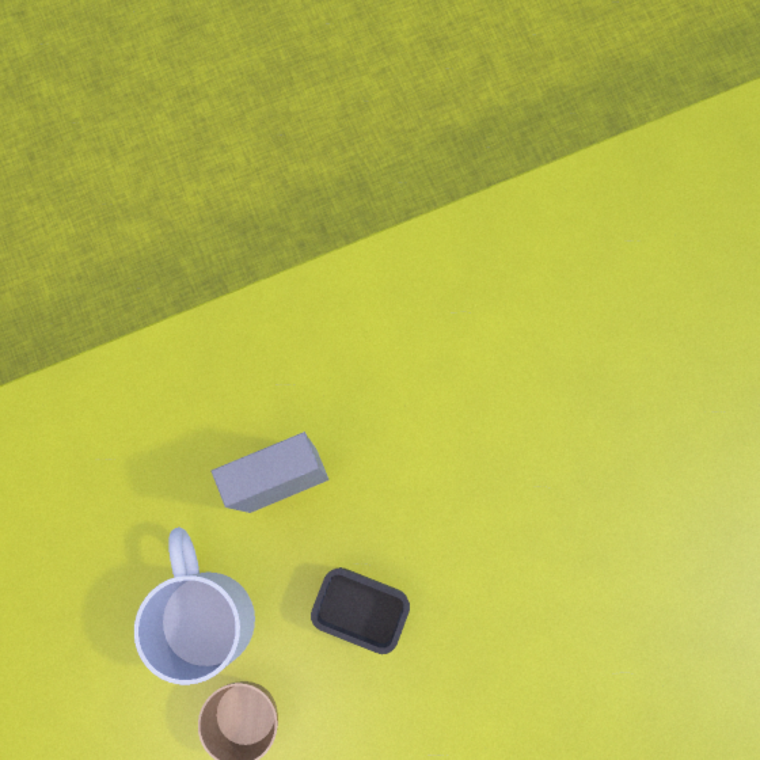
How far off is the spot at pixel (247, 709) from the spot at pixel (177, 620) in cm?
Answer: 8.8
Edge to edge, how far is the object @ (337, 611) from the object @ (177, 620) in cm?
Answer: 4.7
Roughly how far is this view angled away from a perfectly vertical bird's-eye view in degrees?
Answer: 10
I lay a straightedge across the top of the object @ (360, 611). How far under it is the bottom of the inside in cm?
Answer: 3.6
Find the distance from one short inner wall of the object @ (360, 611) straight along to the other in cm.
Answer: 6.1
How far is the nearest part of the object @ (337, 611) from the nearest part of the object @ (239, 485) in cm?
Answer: 6.7
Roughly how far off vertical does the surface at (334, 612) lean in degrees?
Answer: 90
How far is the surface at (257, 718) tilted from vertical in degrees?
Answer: 90
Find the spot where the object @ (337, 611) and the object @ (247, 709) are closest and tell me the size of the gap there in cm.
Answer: 6.0
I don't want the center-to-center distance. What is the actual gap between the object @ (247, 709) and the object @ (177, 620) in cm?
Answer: 1.1
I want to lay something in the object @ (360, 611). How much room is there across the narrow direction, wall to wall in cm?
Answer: 3.9
